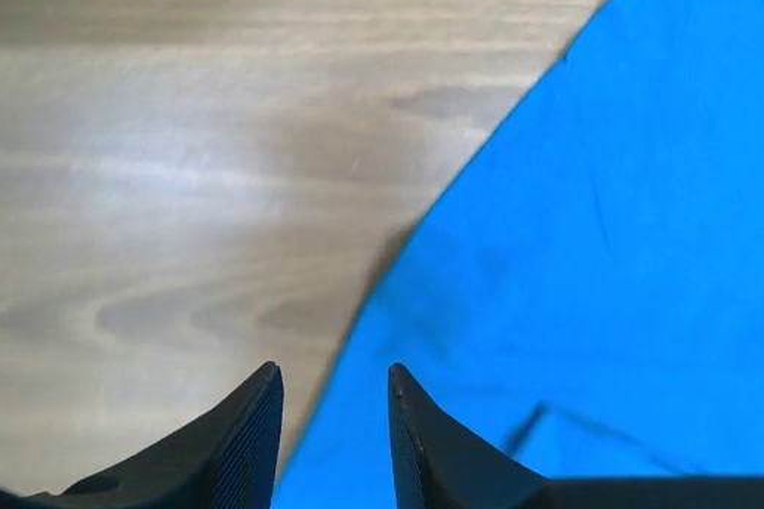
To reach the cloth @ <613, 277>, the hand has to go right.
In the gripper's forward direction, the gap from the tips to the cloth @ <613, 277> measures 6 cm.
